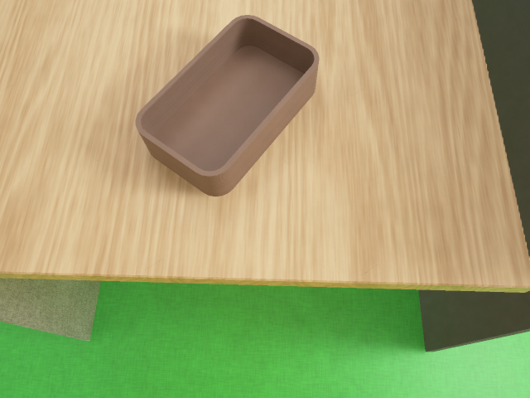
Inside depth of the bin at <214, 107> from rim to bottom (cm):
5.3
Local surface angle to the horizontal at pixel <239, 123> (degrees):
0
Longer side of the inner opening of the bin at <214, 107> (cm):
22.9
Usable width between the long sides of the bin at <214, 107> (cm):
13.2
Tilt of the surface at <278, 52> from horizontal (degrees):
90
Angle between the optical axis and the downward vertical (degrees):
24
